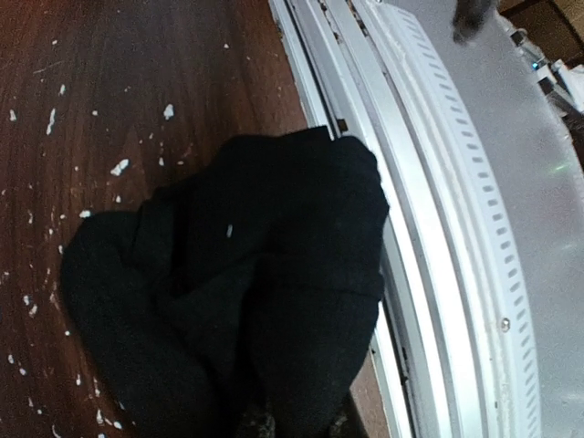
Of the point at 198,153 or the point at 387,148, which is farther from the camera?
the point at 387,148

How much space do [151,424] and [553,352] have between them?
0.31 meters

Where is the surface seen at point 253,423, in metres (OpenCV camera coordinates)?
(-0.012, 0.048, 0.064)

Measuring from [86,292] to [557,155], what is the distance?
539mm

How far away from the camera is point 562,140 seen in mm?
384

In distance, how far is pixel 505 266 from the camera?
188 mm

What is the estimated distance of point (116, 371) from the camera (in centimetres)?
7.6

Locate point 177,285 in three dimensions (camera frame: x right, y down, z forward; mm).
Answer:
(-36, 17, 84)

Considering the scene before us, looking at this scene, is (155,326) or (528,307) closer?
(155,326)

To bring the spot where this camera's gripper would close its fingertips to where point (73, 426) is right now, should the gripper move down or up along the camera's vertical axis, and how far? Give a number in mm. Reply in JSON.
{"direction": "down", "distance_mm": 18}

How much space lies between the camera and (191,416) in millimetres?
77

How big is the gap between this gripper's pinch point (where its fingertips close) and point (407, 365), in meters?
0.08

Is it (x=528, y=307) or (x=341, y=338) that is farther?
(x=528, y=307)

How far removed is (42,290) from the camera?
0.264 feet

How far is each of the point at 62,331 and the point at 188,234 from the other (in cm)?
6.2

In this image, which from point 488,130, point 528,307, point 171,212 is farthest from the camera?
point 488,130

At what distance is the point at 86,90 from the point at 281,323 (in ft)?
0.41

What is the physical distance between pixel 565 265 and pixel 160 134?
39.0 centimetres

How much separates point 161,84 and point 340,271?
11.5 centimetres

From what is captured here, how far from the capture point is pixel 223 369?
7.7cm

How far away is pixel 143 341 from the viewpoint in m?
0.08

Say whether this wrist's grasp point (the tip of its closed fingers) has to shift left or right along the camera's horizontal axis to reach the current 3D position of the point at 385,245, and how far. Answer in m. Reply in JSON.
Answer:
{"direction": "right", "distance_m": 0.044}

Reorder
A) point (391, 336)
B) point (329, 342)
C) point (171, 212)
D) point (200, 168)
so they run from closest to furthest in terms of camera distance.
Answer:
point (329, 342) → point (171, 212) → point (200, 168) → point (391, 336)

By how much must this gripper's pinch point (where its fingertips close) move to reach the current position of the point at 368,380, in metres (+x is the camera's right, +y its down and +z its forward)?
(0.029, 0.016, 0.031)

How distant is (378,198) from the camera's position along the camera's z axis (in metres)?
0.08

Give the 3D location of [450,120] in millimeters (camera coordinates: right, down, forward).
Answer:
(113, -80, 203)

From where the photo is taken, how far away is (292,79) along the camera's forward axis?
0.15 metres
